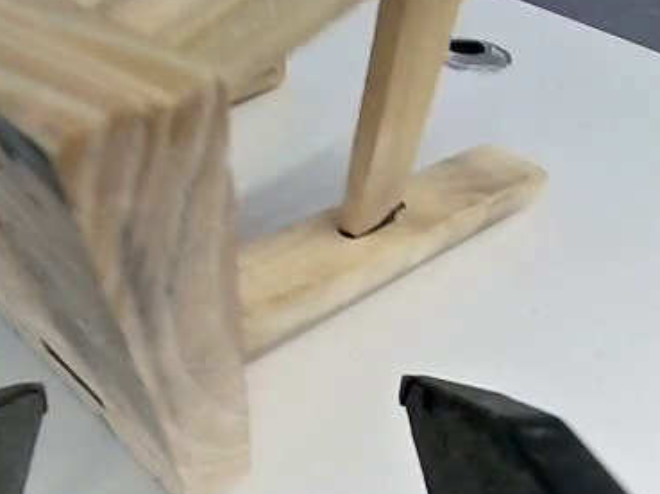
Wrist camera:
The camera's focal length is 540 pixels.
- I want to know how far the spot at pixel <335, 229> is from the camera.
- It's about 0.247 meters away.
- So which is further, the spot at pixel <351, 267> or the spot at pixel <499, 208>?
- Probably the spot at pixel <499, 208>.
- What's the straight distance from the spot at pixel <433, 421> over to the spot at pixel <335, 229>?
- Estimated: 0.159 meters.
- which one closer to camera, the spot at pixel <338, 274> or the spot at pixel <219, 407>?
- It looks like the spot at pixel <219, 407> is nearer.
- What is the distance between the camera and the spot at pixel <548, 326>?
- The spot at pixel <548, 326> sits about 0.245 meters away.
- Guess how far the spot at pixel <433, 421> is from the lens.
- It's 0.093 meters away.
